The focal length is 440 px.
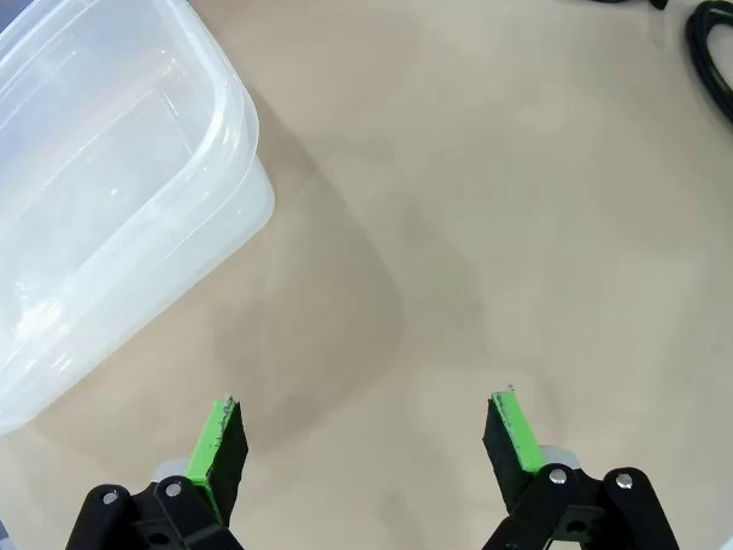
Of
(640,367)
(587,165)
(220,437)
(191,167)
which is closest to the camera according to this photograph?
(220,437)

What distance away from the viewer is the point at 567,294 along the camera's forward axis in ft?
0.769

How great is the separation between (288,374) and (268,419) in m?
0.030

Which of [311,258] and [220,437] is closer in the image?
[220,437]

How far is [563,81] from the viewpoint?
0.828 ft

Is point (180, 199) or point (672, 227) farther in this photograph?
point (672, 227)

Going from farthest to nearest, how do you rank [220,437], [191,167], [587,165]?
[587,165], [191,167], [220,437]

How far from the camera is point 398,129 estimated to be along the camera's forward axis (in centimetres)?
26.0

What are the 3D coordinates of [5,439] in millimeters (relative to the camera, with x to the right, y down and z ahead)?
(-313, 140, 264)

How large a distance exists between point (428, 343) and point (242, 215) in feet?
0.398

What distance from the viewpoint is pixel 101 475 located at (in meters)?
0.250

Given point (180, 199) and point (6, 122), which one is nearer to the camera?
point (180, 199)

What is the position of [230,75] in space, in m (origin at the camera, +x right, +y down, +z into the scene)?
(-0.051, -0.075, 0.148)

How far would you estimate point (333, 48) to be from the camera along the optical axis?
274 mm

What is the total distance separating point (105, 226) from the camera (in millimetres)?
263

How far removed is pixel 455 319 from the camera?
24.0 centimetres

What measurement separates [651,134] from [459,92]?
13.6 cm

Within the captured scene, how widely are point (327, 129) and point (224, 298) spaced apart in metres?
0.123

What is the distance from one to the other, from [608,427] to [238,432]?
0.210m

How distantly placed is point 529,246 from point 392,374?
0.108 metres

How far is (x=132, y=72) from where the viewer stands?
0.886ft

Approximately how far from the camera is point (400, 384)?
23.8 cm

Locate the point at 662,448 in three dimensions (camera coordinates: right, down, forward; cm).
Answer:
(18.5, 10.7, 21.3)
